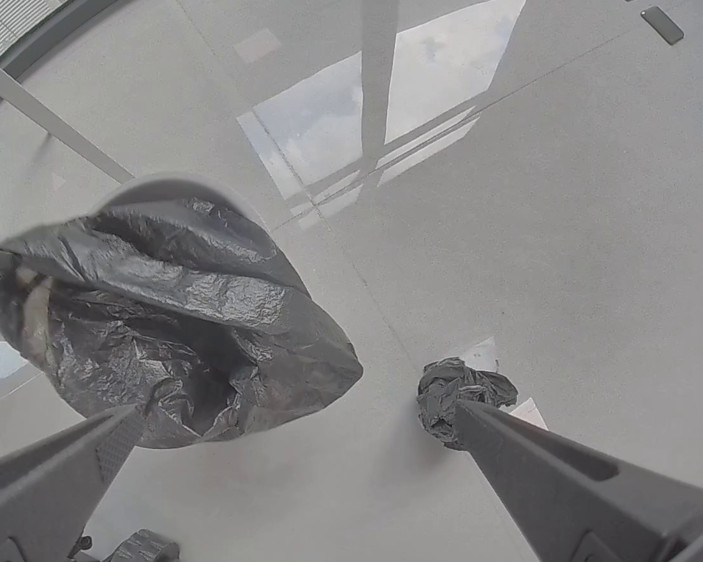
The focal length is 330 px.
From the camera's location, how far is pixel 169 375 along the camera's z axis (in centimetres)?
22.3

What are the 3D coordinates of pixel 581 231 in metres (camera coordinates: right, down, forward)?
(0.368, -0.068, 0.478)

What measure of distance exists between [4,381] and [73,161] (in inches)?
19.36

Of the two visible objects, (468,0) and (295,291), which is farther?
(468,0)

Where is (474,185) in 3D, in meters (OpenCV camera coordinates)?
(0.194, -0.143, 0.491)

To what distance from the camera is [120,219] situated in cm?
18.7

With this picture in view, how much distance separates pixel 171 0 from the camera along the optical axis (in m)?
0.584

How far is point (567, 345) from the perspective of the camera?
452mm

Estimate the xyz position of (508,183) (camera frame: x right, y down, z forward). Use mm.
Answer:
(250, -147, 492)

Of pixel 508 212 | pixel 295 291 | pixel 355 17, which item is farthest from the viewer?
pixel 355 17

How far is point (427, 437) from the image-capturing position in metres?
0.437

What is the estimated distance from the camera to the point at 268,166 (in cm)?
50.1

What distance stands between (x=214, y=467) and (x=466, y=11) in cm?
95.3

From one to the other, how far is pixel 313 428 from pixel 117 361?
0.293m

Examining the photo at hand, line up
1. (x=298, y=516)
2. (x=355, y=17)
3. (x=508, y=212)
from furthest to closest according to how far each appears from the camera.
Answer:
1. (x=355, y=17)
2. (x=508, y=212)
3. (x=298, y=516)

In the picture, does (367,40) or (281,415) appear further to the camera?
(367,40)

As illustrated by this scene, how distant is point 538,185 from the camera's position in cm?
49.0

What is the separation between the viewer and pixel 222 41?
55.2cm

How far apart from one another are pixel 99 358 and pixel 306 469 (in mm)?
324

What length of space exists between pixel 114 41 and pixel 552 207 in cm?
103.4

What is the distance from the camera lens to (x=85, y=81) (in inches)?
21.53

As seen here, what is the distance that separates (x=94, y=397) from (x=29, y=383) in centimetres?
46.9

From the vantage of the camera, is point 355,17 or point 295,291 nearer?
point 295,291
